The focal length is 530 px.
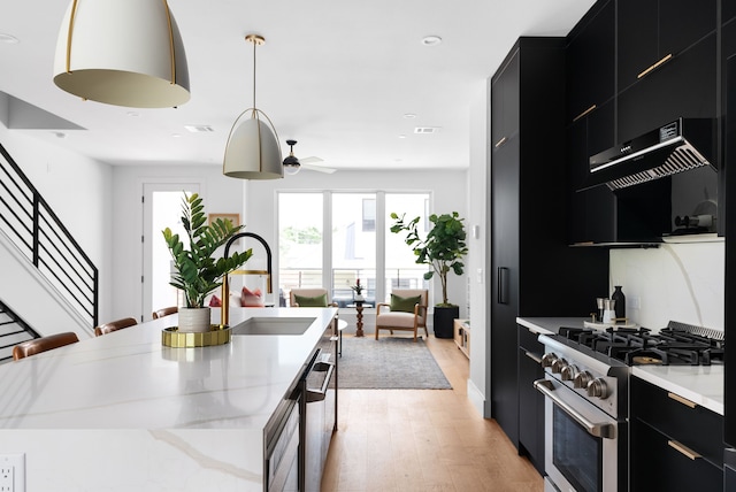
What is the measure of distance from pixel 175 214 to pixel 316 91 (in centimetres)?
489

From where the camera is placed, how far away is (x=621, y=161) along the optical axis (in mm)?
2246

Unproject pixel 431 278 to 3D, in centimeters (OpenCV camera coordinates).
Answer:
(105, 54, 880)

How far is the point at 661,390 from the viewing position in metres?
1.72

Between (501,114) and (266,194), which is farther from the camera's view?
(266,194)

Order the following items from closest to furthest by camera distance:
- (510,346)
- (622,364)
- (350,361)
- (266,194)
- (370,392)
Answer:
(622,364), (510,346), (370,392), (350,361), (266,194)

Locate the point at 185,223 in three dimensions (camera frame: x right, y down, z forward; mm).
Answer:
(-742, -91, 2176)

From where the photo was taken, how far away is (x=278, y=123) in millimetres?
5695

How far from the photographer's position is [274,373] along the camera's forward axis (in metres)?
1.68

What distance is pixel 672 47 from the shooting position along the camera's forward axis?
2158 millimetres

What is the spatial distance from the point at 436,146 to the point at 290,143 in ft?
6.12

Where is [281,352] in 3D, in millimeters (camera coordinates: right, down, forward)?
(-331, 406, 2039)

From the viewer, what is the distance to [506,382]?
144 inches

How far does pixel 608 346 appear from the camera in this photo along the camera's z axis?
2143 millimetres

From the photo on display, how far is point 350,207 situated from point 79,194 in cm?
405

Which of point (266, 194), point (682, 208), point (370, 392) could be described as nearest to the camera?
point (682, 208)

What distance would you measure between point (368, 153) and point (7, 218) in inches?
172

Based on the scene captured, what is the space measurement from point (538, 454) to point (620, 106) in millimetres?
1894

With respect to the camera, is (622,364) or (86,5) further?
(622,364)

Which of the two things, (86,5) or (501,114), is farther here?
(501,114)

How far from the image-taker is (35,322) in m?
5.06

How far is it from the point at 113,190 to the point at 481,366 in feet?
22.2

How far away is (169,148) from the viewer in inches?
279
